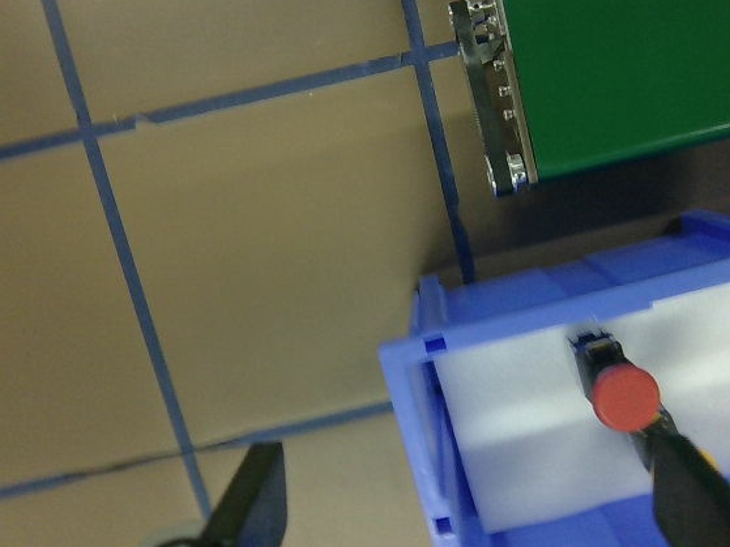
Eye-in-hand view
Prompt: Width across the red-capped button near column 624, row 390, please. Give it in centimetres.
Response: I'd put it at 4 centimetres.

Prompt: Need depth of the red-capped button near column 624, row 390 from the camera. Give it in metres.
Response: Around 0.34 metres.

